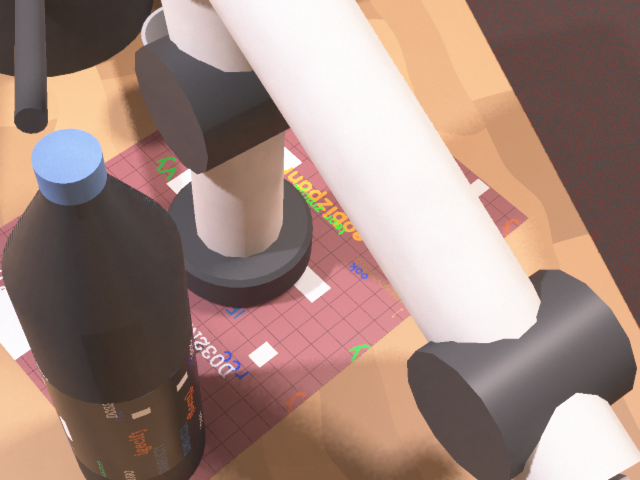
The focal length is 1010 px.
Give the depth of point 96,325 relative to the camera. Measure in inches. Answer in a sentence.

Point 96,325 sits about 18.6 inches away.

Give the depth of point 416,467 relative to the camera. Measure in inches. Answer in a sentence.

Point 416,467 sits about 27.1 inches away.

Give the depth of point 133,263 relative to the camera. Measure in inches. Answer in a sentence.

Point 133,263 sits about 18.4 inches away.

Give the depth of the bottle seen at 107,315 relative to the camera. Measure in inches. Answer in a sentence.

The bottle seen at 107,315 sits about 18.5 inches away.

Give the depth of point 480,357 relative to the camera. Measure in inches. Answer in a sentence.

Point 480,357 sits about 20.3 inches away.

